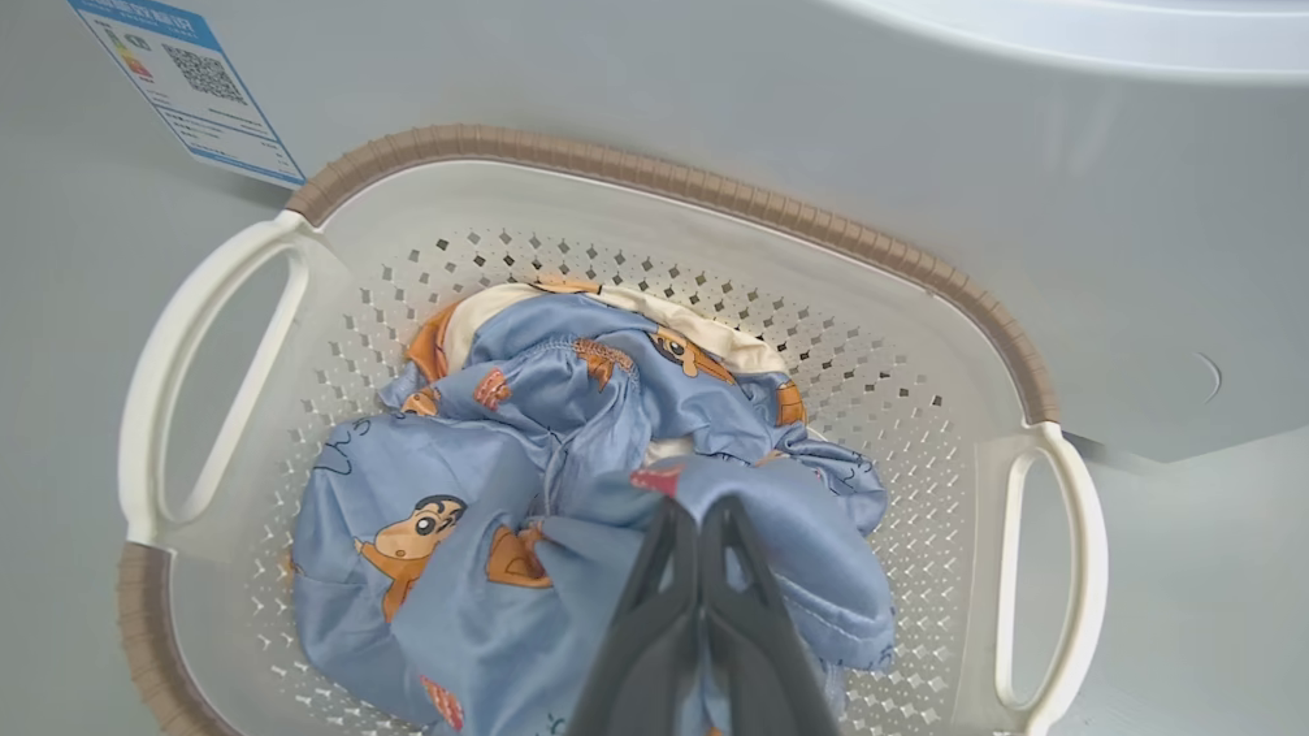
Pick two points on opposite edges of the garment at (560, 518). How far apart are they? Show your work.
True size ≈ 23.7 cm
Endpoints: (295, 571), (860, 459)
Apparent size = √((860 − 295)² + (571 − 459)²) = 576 px
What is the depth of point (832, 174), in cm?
22.1
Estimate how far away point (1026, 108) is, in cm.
17.8
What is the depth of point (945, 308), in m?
0.224
